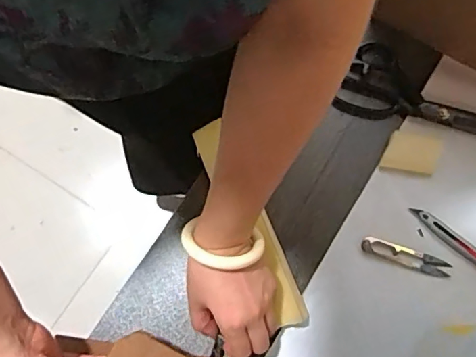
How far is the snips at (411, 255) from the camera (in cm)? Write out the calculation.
Endpoints: (361, 245), (449, 274)
Actual size ≈ 10.6 cm
Size in pixels = √((449 - 361)² + (274 - 245)²) = 93 px
Focal length ≈ 500 px
Depth = focal length · actual size / size in pixels = 500 · 10.6 / 93 = 57.0 cm
